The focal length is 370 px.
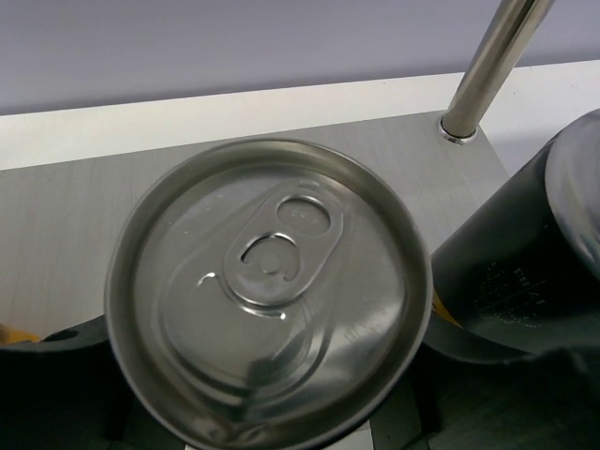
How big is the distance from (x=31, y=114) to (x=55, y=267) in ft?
0.744

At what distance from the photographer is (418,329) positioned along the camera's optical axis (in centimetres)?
7.4

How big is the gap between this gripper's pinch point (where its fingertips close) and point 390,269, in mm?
73

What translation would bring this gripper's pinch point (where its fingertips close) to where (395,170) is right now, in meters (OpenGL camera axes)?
(0.073, 0.057, -0.104)

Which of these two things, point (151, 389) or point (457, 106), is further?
point (457, 106)

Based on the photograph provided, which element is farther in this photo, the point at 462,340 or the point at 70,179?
the point at 70,179

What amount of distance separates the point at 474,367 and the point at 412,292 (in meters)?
0.033

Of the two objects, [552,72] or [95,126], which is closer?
[95,126]

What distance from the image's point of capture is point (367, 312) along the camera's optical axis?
0.077 meters

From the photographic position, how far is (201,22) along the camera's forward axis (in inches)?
12.19

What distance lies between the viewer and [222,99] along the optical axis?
36.8 cm

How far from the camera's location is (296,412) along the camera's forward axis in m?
0.069

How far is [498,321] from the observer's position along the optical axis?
10.0 cm

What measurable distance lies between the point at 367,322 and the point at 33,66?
1.244ft

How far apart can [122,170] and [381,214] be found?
0.702 ft

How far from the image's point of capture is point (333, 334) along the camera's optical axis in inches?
2.98

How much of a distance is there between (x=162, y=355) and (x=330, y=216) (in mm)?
45

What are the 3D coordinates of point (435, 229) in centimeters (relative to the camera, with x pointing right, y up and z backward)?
(8.7, -0.1, -23.2)

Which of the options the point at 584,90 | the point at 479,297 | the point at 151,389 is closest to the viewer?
the point at 151,389

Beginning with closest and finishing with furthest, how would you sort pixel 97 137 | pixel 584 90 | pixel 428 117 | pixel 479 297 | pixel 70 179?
pixel 479 297
pixel 70 179
pixel 428 117
pixel 97 137
pixel 584 90

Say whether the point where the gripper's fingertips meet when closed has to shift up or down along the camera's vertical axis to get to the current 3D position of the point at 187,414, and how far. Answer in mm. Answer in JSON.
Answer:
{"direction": "down", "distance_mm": 17}

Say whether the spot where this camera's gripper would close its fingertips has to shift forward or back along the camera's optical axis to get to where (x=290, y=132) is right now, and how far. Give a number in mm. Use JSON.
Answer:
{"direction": "forward", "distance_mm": 119}

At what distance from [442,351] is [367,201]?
3.8cm

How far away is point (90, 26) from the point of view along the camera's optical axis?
0.973 feet

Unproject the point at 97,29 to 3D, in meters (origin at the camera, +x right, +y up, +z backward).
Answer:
(-0.165, 0.163, -0.299)

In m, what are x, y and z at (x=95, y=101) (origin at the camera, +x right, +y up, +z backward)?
(-0.201, 0.124, -0.359)

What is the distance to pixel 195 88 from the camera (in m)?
0.365
